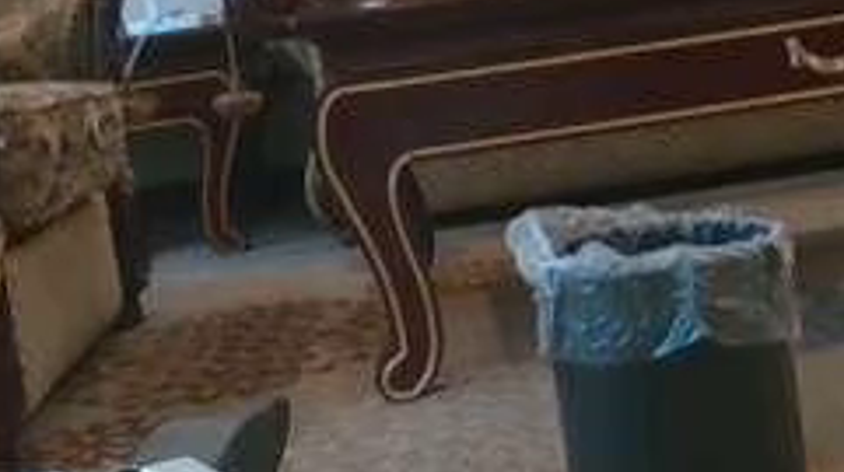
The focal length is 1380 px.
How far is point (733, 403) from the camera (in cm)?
115.2
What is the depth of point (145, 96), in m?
2.65
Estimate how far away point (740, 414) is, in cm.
115.7
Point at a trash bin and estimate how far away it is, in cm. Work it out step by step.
Position in the image: (670, 309)
Opposite edges: (559, 384), (792, 359)
Apparent size = √((792 − 559)² + (384 − 359)²) = 234 px
Real size ≈ 20.2 cm
Depth = focal length × real size / apparent size = 1380 × 20.2 / 234 = 119.1 cm
